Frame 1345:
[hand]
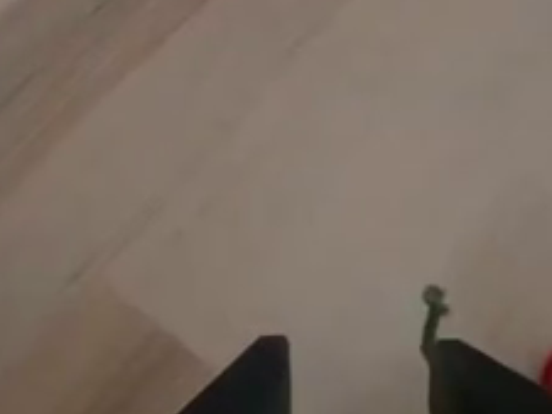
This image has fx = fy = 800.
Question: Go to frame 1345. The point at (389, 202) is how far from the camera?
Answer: Approx. 144 millimetres

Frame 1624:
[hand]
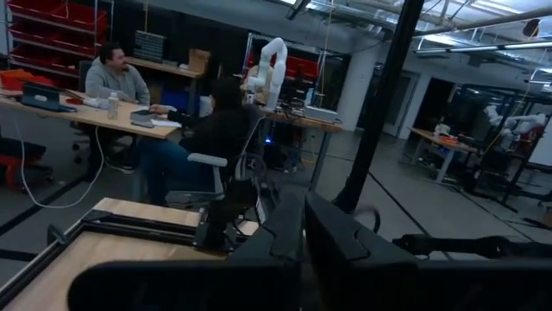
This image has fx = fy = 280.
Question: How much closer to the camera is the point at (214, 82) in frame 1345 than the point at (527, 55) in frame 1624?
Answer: 5139 millimetres

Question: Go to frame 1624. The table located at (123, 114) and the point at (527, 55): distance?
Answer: Approx. 6945 millimetres

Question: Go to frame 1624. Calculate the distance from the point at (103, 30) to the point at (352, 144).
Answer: Approx. 4792 millimetres

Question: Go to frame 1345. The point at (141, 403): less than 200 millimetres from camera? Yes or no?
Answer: Yes

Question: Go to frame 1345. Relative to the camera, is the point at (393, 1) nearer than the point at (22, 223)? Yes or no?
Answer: No

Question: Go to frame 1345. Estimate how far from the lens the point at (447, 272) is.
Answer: Approx. 141 millimetres

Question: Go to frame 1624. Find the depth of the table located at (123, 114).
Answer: Approx. 2180 millimetres

